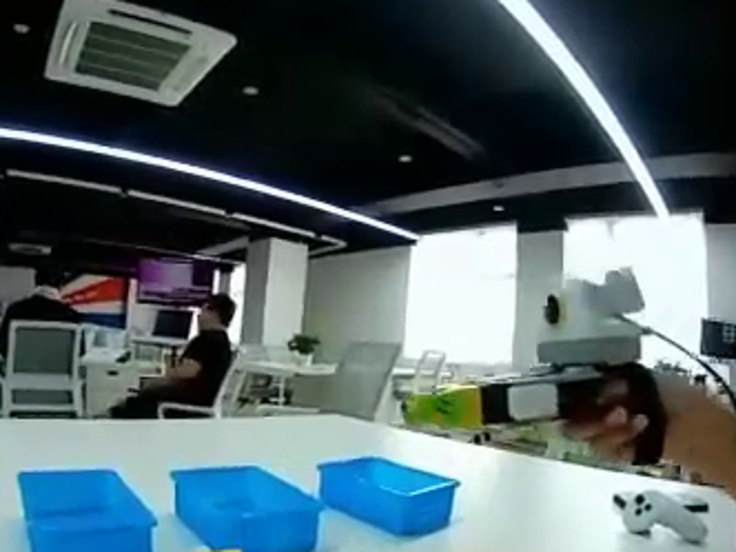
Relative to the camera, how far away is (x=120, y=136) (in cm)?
326.8

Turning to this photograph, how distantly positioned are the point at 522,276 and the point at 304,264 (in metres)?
2.488

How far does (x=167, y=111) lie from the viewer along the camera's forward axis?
2.988m

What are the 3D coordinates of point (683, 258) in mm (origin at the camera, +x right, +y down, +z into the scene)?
(2903, -277, 3619)

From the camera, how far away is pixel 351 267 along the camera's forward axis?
5481mm

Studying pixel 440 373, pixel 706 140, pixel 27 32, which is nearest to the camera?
pixel 27 32

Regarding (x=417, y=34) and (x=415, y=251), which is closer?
(x=417, y=34)

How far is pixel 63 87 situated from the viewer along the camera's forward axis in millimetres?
2447

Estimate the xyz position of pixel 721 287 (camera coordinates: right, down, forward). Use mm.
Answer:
(3147, -45, 3313)

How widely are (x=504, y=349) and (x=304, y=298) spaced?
7.956 feet

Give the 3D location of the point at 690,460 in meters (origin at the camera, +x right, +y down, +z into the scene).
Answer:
(0.264, 0.134, 0.290)

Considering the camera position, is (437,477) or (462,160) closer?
(437,477)

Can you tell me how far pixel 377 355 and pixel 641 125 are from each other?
2.647m

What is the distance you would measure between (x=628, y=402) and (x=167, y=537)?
0.456m

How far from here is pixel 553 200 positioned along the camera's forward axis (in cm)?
422.3

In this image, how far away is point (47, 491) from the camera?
15.78 inches

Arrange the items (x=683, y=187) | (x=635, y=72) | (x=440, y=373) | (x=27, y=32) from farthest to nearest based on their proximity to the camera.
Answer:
(x=440, y=373) → (x=683, y=187) → (x=635, y=72) → (x=27, y=32)

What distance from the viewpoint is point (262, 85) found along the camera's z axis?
279.6 centimetres

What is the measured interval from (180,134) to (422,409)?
3.605 metres

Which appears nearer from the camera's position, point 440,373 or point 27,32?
point 27,32

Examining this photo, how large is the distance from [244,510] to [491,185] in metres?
4.147

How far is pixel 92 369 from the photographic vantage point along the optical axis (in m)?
2.575

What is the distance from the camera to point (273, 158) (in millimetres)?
3900
